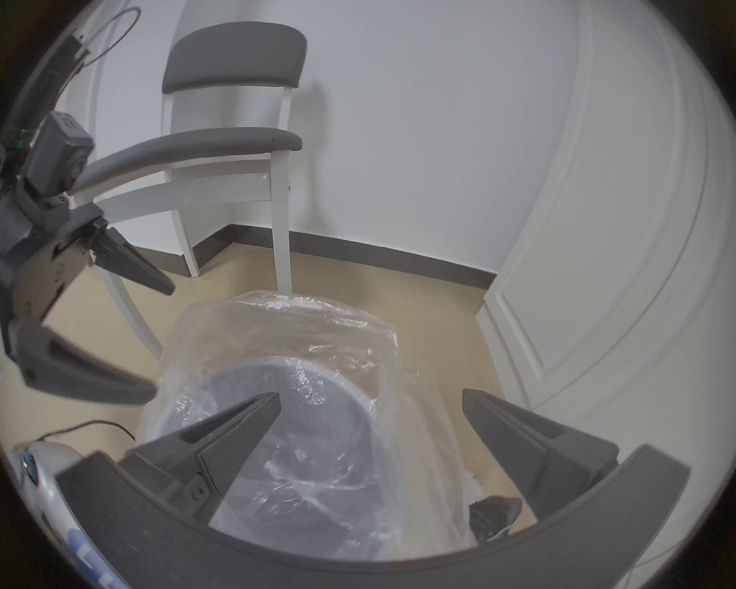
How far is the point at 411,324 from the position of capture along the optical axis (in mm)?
605

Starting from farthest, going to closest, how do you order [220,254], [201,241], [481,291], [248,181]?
1. [481,291]
2. [220,254]
3. [201,241]
4. [248,181]

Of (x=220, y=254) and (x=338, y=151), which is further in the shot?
(x=220, y=254)

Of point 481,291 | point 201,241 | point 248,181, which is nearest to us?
point 248,181

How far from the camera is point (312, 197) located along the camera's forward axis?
664 millimetres

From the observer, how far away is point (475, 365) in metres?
0.515

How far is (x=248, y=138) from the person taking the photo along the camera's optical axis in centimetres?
16.9

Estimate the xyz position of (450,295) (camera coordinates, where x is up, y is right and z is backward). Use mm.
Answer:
(1, 336, -766)

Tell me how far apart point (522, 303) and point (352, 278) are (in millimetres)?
557

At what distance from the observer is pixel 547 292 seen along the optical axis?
0.361 m

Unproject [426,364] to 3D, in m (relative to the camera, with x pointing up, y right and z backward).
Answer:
(-0.182, 0.153, -0.496)

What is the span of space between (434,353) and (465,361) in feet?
0.327

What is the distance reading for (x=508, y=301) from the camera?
502 mm

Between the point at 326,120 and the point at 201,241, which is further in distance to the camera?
the point at 201,241

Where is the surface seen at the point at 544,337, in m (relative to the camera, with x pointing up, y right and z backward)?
(-0.094, 0.396, -0.347)

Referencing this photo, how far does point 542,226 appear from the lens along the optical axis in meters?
0.388

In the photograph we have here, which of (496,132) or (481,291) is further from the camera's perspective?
(481,291)

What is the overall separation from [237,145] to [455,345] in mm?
661

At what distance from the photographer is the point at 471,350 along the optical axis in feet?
1.826

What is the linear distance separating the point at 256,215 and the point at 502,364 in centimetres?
101.5

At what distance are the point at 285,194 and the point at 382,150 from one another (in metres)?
0.471

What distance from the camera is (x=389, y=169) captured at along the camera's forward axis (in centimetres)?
58.7

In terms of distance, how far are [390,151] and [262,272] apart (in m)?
0.605
